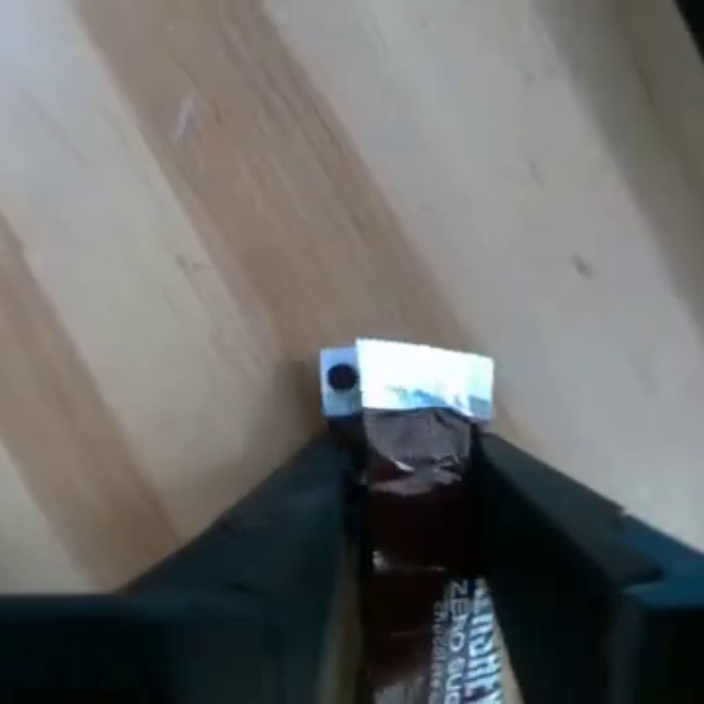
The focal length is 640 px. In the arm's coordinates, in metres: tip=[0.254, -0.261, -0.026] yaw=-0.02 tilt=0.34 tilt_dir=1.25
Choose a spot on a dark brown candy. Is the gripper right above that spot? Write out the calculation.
Dark brown candy: pixel (413, 491)
Going straight down, the gripper lands at: (409, 459)
Error right in the picture ≈ -0.004 m
Error up in the picture ≈ 0.001 m
Picture right, in the arm's axes = (cos(yaw), sin(yaw)) = (cos(-0.02), sin(-0.02)) = (1.000, -0.020)
Picture up, in the arm's axes = (-sin(yaw), cos(yaw)) = (0.020, 1.000)
Move = error right × picture right + error up × picture up = -0.004 × (1.000, -0.020) + 0.001 × (0.020, 1.000) = (-0.004, 0.001) m
New position = tip + move = (0.254, -0.261) + (-0.004, 0.001) = (0.250, -0.260) m
Length of the move = √((-0.004)² + 0.001²) = 0.004 m
Lined up (within 0.02 m)? 0.004 < 0.02, so yes
